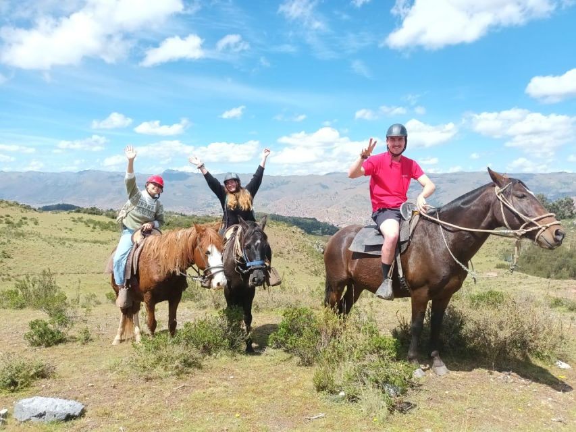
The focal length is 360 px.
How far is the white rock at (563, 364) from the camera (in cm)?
582.4
